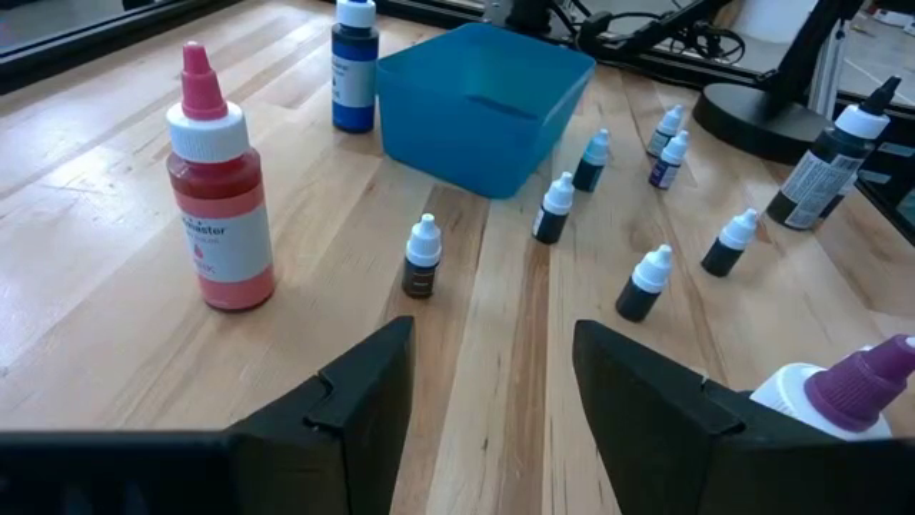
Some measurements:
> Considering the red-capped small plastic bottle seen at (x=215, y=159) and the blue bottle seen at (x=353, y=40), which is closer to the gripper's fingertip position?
red-capped small plastic bottle
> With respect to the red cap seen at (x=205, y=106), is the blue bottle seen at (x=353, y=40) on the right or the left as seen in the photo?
right
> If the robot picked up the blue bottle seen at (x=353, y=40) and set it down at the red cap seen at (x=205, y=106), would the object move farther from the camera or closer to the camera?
closer
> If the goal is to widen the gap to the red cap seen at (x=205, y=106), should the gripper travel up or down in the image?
down
